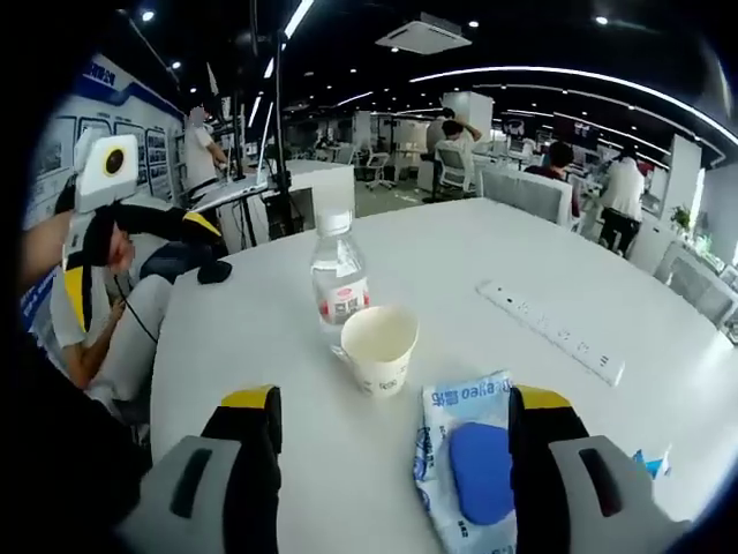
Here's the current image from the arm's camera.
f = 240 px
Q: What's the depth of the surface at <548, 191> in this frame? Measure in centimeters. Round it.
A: 78 centimeters.
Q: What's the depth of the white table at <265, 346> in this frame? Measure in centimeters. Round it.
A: 31 centimeters.
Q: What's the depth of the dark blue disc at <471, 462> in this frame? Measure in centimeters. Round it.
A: 17 centimeters.
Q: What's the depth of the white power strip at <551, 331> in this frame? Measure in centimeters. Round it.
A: 32 centimeters.
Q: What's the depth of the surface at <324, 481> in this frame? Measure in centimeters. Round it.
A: 17 centimeters.
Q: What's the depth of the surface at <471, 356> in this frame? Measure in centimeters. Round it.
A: 30 centimeters.
